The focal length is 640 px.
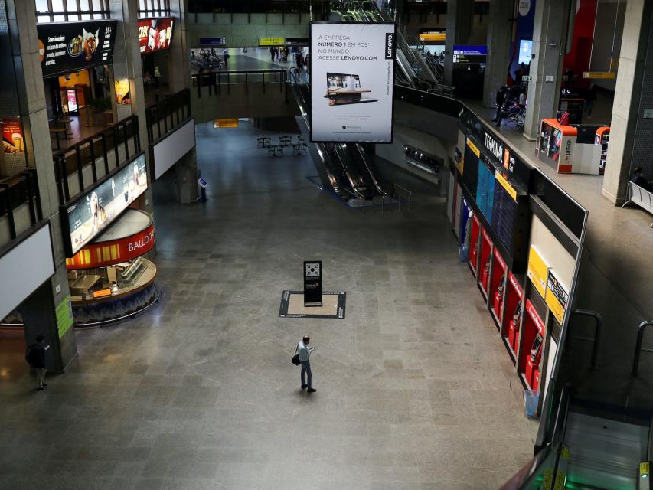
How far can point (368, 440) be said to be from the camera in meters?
11.5

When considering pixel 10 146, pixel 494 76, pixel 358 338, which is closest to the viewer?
pixel 10 146

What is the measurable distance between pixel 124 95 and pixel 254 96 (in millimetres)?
12734

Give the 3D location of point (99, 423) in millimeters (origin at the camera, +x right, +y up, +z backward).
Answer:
(-4239, -3346, -12052)

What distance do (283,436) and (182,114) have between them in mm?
16067

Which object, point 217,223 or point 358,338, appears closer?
point 358,338

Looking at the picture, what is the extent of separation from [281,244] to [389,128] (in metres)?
5.34

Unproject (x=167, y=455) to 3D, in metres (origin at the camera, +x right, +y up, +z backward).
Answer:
(-2.75, -3.65, -11.12)

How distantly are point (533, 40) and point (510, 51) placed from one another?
9.37 meters

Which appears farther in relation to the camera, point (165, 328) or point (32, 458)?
point (165, 328)

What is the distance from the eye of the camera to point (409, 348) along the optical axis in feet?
48.7

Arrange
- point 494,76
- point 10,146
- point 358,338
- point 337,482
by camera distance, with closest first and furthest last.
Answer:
point 337,482 → point 10,146 → point 358,338 → point 494,76

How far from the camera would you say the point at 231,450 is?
11.3 meters

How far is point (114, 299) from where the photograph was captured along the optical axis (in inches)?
640

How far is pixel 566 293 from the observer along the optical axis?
10625mm

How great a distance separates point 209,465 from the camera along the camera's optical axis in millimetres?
10880

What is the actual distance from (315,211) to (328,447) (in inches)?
586

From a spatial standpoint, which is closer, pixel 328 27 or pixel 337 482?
pixel 337 482

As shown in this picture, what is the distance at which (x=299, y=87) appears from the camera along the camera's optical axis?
29692 mm

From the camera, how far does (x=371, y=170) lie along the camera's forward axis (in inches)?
1165

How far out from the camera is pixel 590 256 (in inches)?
406

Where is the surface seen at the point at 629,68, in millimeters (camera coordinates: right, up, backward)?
(5963, 3470, -12520)

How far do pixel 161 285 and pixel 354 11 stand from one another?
1898 cm
